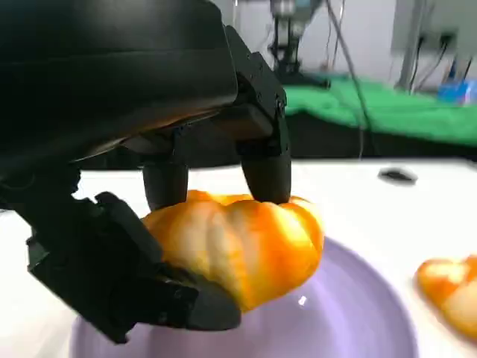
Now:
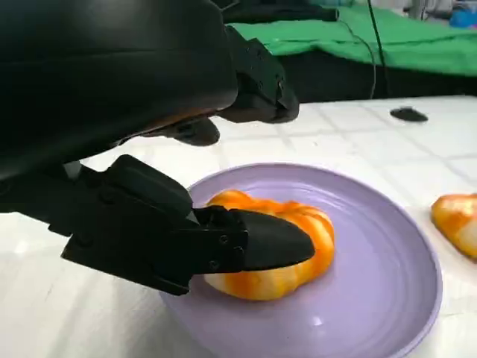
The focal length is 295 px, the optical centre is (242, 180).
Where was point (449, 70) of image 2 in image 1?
[434, 137]
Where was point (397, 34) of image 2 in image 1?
[383, 103]
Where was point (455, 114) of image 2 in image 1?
[444, 179]
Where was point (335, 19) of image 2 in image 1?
[326, 90]
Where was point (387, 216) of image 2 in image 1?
[363, 280]
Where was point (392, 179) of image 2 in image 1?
[375, 241]
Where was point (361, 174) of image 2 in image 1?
[341, 235]
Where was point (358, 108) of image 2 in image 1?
[346, 170]
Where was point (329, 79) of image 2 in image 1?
[316, 141]
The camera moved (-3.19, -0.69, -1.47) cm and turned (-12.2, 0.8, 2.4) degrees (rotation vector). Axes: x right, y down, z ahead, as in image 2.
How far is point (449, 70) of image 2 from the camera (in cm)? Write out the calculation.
Match in image 1: (434, 137)
Lens distortion: small
Corrected for the turn = (434, 137) rotated by (12.2, -0.8, -2.4) degrees = (436, 62)
Parallax in x = 436 − 449 = -13 px
Pixels from centre = 436 − 242 = 194 px
Depth = (focal length × move right − pixels from centre × move ahead) / parallax = (295 × (-3.19) − 194 × (-1.47)) / (-13) = (-941.05 − (-285.18)) / (-13) = -655.87 / (-13) = 50.5 cm
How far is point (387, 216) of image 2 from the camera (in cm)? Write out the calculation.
Match in image 1: (363, 280)
Lens distortion: small
Corrected for the turn = (363, 280) rotated by (12.2, -0.8, -2.4) degrees = (355, 209)
Parallax in x = 355 − 387 = -32 px
Pixels from centre = 355 − 242 = 113 px
Depth = (focal length × move right − pixels from centre × move ahead) / parallax = (295 × (-3.19) − 113 × (-1.47)) / (-32) = (-941.05 − (-166.11)) / (-32) = -774.94 / (-32) = 24.2 cm
